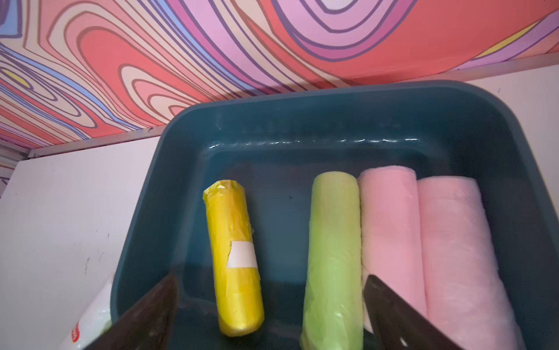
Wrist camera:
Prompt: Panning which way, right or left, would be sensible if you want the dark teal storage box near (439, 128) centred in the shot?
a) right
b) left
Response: a)

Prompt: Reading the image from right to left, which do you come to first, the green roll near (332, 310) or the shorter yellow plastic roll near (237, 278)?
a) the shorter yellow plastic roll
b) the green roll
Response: b)

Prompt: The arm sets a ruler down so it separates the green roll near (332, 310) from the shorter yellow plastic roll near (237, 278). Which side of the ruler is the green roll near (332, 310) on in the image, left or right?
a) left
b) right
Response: b)

